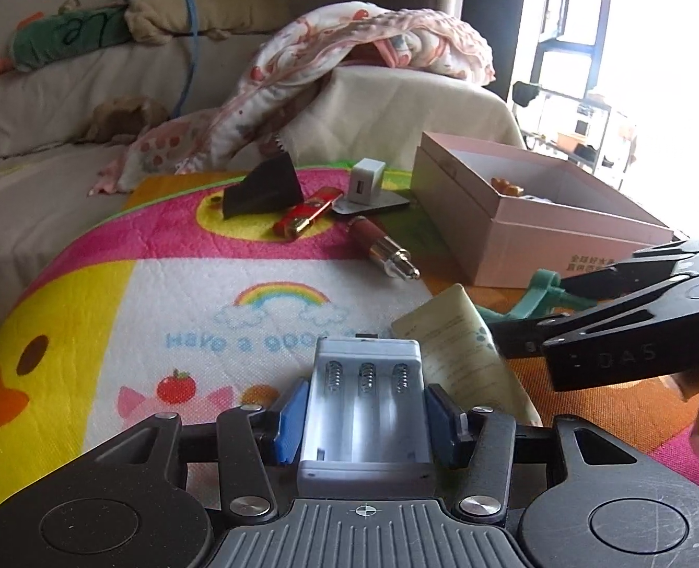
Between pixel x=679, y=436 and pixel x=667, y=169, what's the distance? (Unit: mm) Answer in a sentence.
Measured point to point, pixel x=679, y=436 and pixel x=667, y=169 are 2496 millimeters apart.
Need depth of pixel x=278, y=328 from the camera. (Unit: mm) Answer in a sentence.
The estimated depth of pixel x=278, y=328 from the camera is 201 millimeters.
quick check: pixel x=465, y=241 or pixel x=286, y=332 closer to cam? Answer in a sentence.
For pixel x=465, y=241 versus pixel x=286, y=332, closer to the camera is pixel x=286, y=332.
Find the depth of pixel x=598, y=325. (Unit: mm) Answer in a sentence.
In this image, the depth of pixel x=598, y=325 is roughly 117 millimeters.
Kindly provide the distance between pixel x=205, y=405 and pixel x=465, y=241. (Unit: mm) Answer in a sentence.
The direct distance between pixel x=205, y=405 and pixel x=465, y=241 works out to 205 millimeters.
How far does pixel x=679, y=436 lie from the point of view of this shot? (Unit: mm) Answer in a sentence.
Along the camera's viewing axis, pixel x=679, y=436 is 149 millimeters out.
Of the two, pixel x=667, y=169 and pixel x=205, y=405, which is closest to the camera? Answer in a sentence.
Out of pixel x=667, y=169 and pixel x=205, y=405, closest to the camera is pixel x=205, y=405.
